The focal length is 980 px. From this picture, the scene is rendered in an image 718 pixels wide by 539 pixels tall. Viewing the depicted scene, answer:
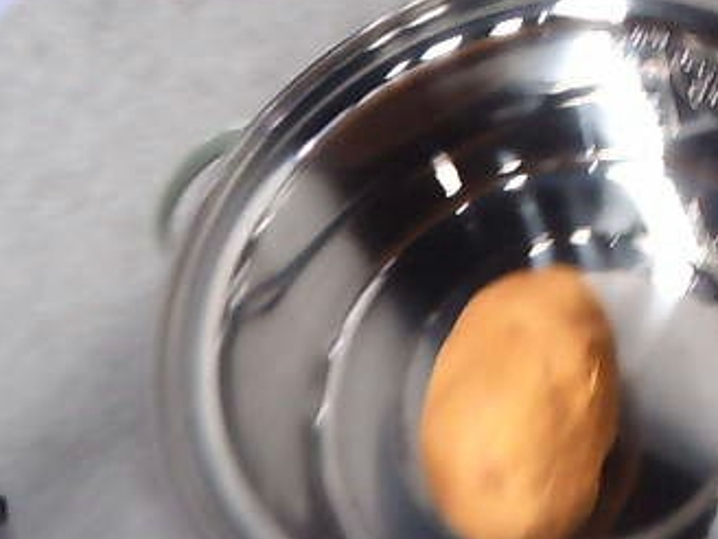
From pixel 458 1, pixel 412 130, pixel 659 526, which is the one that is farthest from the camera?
pixel 412 130

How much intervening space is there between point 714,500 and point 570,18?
6.48 inches

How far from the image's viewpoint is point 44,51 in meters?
0.69

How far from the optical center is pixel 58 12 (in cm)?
70.6

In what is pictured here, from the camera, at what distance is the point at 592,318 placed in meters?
0.31

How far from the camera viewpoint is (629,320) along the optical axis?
36.8cm

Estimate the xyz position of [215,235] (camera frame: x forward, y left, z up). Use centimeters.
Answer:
(34.7, 5.0, 1.2)

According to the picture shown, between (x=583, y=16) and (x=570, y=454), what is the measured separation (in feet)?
0.47

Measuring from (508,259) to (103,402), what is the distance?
0.24 metres

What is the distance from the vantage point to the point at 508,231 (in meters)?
0.38

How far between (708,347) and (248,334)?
16.3 centimetres

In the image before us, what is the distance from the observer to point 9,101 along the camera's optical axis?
67.2cm

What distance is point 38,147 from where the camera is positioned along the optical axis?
635mm

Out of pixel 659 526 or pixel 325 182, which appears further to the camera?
pixel 325 182

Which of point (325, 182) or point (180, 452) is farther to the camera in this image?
point (325, 182)

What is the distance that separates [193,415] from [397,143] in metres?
0.13

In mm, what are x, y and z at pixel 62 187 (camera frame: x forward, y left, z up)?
(605, 180, 49)

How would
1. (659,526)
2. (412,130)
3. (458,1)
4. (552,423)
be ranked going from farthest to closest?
(412,130) → (458,1) → (659,526) → (552,423)

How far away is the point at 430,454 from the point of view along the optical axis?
1.032 ft

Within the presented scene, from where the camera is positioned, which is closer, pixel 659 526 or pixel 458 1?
pixel 659 526

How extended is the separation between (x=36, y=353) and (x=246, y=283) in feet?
0.80

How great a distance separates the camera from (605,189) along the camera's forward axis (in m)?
0.36

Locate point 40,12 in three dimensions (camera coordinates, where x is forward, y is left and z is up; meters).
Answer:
(0.714, 0.225, 0.181)
